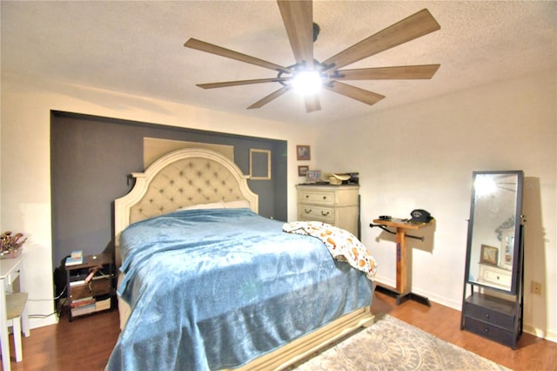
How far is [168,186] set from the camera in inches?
124

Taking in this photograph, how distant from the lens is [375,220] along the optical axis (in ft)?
10.1

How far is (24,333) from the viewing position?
7.09 feet

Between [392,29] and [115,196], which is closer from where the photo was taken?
[392,29]

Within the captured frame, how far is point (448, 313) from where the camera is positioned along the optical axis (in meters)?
2.57

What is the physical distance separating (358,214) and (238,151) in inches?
77.2

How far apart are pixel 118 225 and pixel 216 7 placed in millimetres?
2448

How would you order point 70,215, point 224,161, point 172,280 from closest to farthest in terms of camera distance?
point 172,280
point 70,215
point 224,161

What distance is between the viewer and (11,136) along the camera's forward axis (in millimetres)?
2199

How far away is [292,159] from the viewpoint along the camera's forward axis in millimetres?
4082

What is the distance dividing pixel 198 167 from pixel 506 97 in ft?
10.9

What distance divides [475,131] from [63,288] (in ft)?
14.4

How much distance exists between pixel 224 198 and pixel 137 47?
7.06 ft

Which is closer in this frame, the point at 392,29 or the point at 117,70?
the point at 392,29

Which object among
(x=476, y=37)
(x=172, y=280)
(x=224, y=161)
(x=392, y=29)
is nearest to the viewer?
(x=392, y=29)

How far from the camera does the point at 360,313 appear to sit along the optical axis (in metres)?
2.23

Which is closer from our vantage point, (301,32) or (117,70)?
(301,32)

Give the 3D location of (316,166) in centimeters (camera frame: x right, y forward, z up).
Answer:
(63, 431, 31)

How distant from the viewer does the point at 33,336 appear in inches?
85.1

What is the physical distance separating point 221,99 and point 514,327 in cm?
331

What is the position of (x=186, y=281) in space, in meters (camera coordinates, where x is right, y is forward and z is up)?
(-0.49, 1.40, -0.52)

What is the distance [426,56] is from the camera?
184 centimetres

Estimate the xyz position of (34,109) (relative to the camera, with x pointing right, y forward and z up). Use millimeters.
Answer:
(-2136, 2275, 666)
